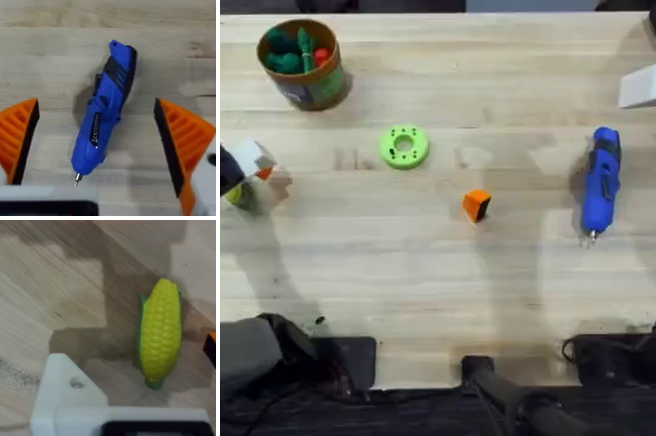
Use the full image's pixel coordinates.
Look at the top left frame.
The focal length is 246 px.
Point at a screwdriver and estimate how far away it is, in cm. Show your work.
Pixel: (102, 111)
Opposite edges: (87, 109), (119, 121)
Size in the image = √((119 − 87)² + (121 − 109)²) = 34 px
True size ≈ 5.2 cm
Distance from the camera = focal length × true size ÷ size in the image = 246 × 5.2 ÷ 34 = 37.6 cm
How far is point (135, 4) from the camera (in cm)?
39.0
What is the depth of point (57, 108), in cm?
39.9
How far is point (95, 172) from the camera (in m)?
0.398
